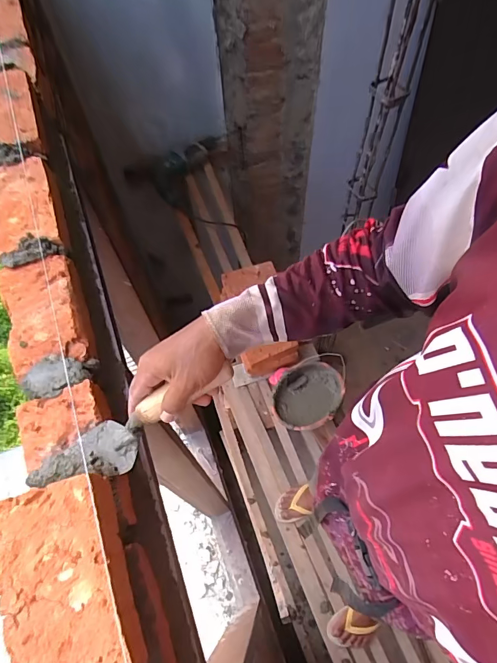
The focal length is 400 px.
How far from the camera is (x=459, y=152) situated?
0.28 meters

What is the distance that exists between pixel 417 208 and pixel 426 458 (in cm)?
20.6

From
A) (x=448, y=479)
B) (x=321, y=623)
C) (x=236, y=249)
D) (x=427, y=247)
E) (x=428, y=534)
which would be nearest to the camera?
(x=448, y=479)

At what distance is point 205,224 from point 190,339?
5.104 feet

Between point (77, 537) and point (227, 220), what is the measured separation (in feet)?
6.69

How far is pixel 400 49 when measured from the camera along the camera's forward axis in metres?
1.41

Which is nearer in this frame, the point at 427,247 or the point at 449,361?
the point at 449,361

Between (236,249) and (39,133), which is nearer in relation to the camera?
(39,133)

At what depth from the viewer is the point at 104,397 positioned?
59.7cm

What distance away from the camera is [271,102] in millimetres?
2334

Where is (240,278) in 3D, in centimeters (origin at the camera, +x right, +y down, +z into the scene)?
(-2.3, -18.2, 160.9)

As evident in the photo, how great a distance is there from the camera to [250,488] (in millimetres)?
1697

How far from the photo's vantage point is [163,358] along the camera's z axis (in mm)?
432

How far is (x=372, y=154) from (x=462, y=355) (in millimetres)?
1684

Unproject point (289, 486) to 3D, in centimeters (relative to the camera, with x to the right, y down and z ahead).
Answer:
(15.5, 59.5, 143.9)

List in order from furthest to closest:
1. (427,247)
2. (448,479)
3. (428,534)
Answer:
(427,247), (428,534), (448,479)

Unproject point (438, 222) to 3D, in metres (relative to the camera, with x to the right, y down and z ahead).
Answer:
(0.144, -0.078, 0.309)

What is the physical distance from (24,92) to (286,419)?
1.06 m

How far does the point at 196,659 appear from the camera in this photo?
444 mm

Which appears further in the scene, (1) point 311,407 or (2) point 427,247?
(1) point 311,407

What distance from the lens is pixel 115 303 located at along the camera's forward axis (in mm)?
1386

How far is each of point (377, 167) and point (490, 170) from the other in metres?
1.60

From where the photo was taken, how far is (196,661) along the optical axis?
441 mm
